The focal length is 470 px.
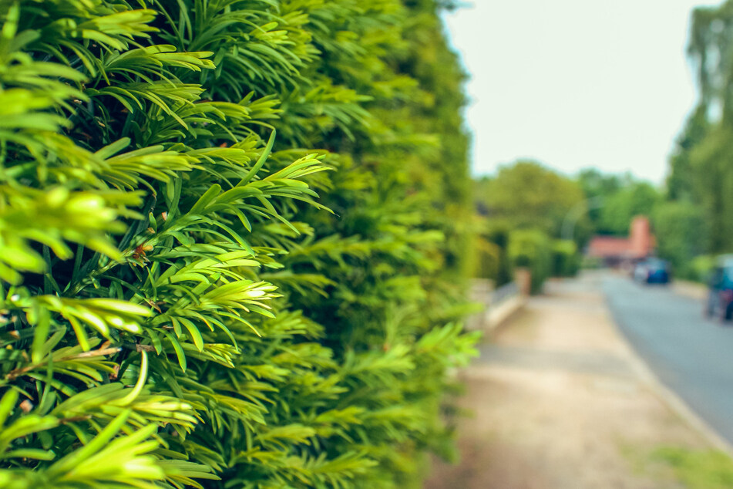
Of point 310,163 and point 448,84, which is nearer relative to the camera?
point 310,163

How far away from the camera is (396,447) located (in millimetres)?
2854

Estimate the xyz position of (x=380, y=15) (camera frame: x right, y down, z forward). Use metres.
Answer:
(0.05, -0.86, 1.75)

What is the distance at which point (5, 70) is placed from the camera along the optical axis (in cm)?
59

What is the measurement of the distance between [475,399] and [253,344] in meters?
6.35

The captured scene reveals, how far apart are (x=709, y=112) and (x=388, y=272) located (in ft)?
115

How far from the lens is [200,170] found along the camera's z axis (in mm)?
1038

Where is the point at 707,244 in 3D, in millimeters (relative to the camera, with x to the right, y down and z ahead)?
(24663, -28, 33625)

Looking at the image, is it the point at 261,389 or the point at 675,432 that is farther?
the point at 675,432

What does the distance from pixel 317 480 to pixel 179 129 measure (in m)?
1.07

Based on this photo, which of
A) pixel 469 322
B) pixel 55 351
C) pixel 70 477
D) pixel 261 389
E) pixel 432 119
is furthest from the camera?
pixel 469 322

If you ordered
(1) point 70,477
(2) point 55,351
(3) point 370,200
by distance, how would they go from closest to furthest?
(1) point 70,477
(2) point 55,351
(3) point 370,200

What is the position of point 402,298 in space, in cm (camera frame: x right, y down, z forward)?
(16, 24, 204)

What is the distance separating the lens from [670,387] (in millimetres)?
8469

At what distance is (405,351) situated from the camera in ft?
5.82

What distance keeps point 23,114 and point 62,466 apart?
45 cm

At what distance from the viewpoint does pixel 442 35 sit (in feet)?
15.6

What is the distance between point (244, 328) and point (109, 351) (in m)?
0.42

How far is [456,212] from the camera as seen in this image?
171 inches

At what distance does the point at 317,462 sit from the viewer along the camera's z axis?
150 cm

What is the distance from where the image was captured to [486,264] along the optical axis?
1802 centimetres

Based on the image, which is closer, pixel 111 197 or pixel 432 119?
pixel 111 197

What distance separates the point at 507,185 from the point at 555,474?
157ft
